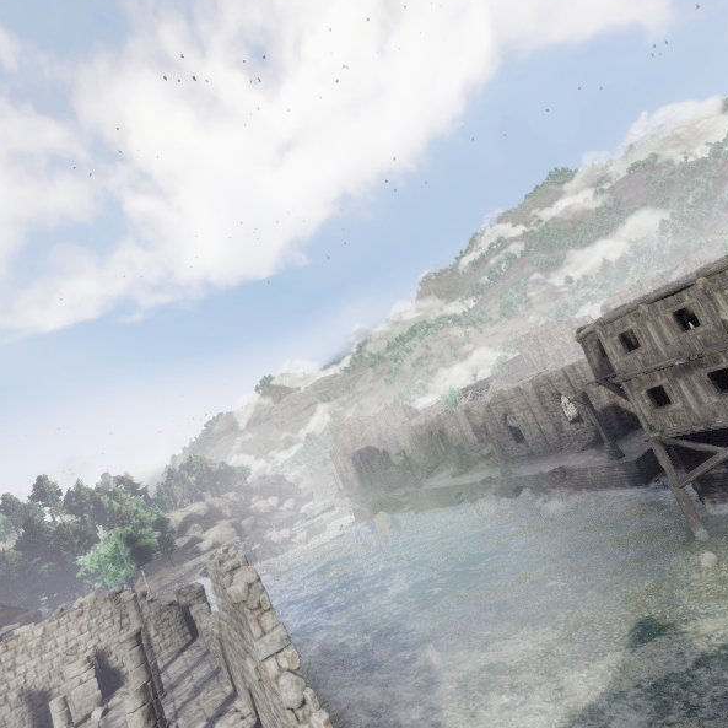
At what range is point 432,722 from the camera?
13.3m

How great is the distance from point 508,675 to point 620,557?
8.25m

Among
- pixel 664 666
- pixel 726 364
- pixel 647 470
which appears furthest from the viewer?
pixel 647 470

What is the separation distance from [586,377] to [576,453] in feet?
20.2

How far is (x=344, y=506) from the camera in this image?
3136 inches

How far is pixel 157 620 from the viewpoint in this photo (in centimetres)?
2247

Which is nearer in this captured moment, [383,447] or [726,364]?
[726,364]

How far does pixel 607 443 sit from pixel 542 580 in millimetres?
11162

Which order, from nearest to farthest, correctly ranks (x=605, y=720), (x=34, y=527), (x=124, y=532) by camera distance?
(x=605, y=720), (x=124, y=532), (x=34, y=527)

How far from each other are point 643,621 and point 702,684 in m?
3.52

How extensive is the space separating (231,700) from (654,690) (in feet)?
44.2

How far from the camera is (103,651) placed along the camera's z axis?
68.8 feet

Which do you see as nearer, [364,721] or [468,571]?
[364,721]

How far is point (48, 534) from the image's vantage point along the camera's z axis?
6739 centimetres

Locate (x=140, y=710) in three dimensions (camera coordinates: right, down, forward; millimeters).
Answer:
(-4886, 7597, 8861)

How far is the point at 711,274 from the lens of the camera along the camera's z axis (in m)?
14.8

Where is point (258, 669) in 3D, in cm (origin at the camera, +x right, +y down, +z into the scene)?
(-263, 768, 1006)

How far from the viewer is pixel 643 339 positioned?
17.3 m

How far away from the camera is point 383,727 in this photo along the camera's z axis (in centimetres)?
1390

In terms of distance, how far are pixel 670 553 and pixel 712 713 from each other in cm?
854

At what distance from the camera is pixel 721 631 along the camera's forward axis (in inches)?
482

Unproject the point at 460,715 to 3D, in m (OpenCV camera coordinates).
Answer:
(3.25, 11.70, 13.26)

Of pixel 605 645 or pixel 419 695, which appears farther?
pixel 419 695
